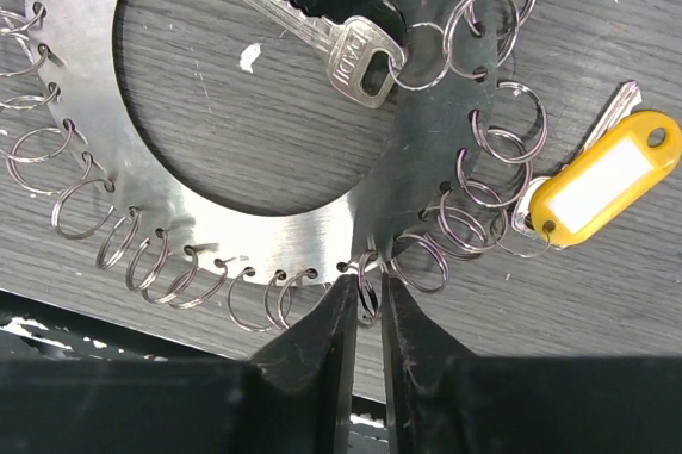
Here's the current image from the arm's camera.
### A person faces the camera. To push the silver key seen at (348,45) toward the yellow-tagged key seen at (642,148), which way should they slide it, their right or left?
Left.

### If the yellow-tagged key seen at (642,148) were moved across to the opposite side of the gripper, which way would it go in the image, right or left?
Left.

